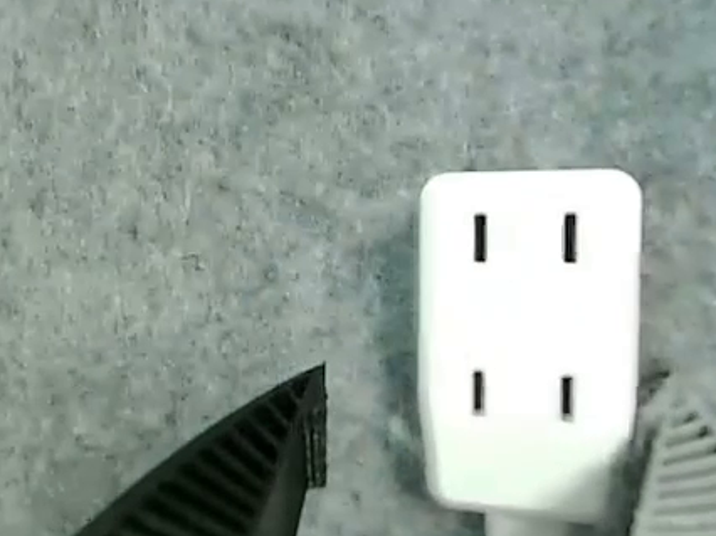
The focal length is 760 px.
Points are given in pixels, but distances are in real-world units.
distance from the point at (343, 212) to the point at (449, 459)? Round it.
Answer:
About 0.04m.
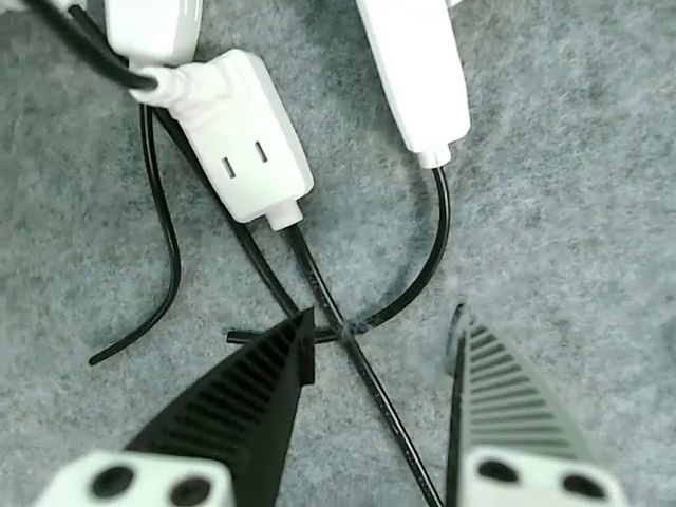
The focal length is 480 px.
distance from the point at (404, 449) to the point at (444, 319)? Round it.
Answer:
About 0.05m.
